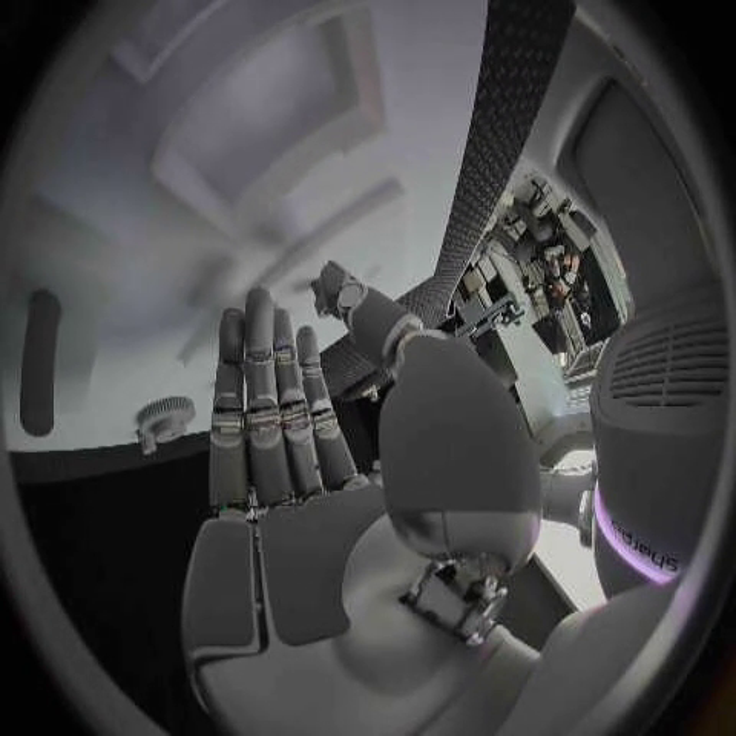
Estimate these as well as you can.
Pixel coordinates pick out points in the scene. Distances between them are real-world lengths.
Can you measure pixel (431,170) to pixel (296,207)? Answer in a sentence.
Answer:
distance from pixel (431,170) to pixel (296,207) is roughly 8.4 cm
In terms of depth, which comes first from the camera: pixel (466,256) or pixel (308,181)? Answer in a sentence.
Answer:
Between pixel (466,256) and pixel (308,181), the lens is nearest to pixel (308,181).
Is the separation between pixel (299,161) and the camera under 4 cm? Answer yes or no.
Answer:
no
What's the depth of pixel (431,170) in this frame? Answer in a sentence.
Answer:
From the viewpoint of this photo, pixel (431,170) is 10.1 cm away.
